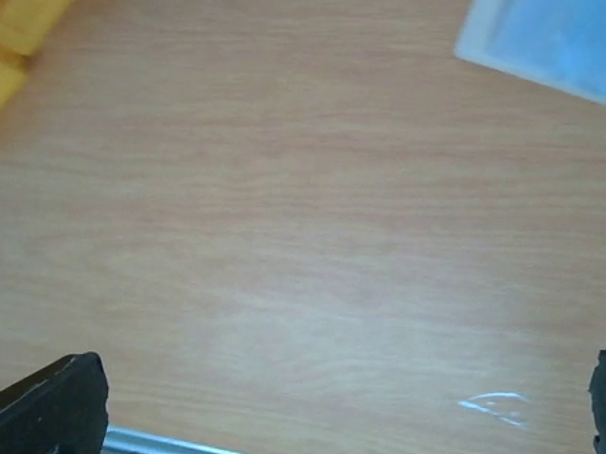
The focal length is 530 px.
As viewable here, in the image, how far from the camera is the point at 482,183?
0.327 metres

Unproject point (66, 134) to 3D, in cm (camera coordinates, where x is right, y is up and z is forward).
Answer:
(-18.0, 7.1, 41.7)

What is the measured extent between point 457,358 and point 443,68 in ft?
0.628

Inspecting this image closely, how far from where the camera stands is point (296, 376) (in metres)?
0.397

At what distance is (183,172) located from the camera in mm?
392

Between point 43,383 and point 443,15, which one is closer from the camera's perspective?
point 43,383

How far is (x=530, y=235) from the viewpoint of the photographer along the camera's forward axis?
1.063 feet

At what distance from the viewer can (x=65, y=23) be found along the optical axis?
397 mm

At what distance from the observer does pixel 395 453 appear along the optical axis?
38.6 centimetres

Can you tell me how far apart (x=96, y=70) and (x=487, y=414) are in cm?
37.0

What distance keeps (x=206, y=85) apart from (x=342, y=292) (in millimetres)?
173

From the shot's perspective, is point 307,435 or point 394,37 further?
point 307,435

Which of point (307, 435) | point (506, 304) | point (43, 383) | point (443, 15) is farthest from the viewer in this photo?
point (307, 435)

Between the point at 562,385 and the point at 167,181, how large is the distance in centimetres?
30.6

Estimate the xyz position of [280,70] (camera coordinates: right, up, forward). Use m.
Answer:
(-0.015, 0.105, 0.353)

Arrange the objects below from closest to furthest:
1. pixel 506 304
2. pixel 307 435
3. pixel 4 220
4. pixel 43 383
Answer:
pixel 43 383 < pixel 506 304 < pixel 307 435 < pixel 4 220

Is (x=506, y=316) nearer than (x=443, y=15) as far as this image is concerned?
No

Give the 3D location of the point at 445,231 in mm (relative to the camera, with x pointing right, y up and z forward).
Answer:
(93, -3, 340)

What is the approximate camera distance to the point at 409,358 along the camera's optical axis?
0.367m

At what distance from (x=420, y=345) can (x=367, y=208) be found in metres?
0.100

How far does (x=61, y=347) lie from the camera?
463 millimetres

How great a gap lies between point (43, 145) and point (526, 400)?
0.401 metres

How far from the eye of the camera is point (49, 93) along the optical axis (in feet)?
1.360
